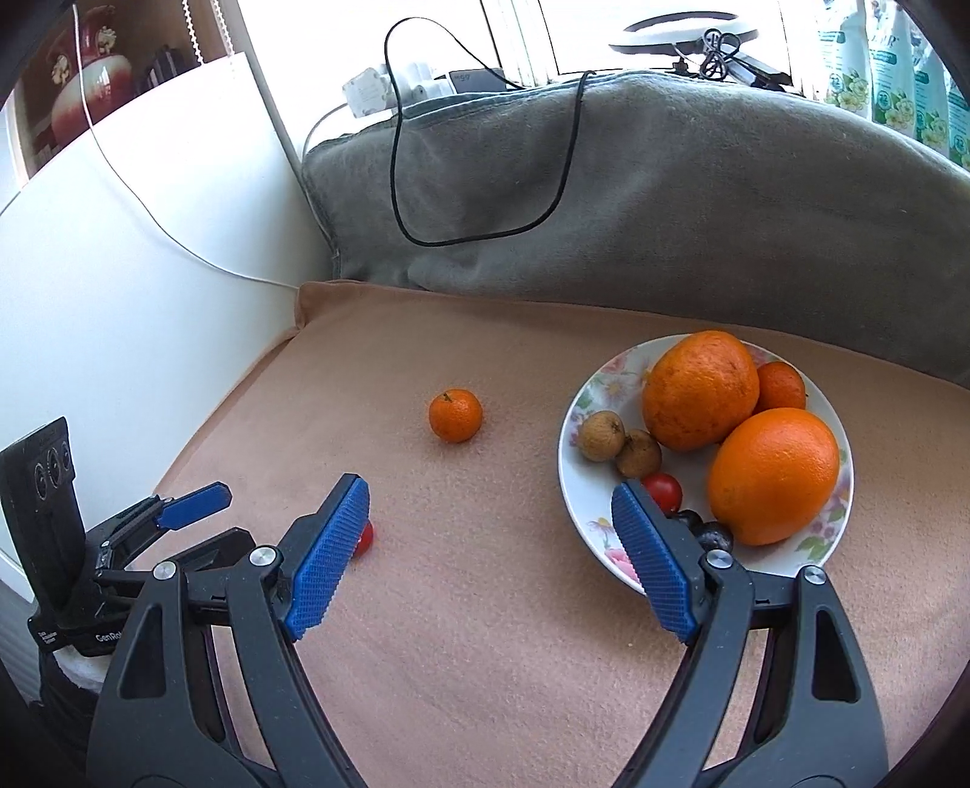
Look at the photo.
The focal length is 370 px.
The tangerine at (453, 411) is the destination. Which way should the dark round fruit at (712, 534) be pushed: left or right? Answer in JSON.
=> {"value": "left"}
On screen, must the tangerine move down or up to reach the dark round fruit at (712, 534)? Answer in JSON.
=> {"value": "down"}
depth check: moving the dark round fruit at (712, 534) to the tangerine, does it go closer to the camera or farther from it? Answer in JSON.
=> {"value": "farther"}
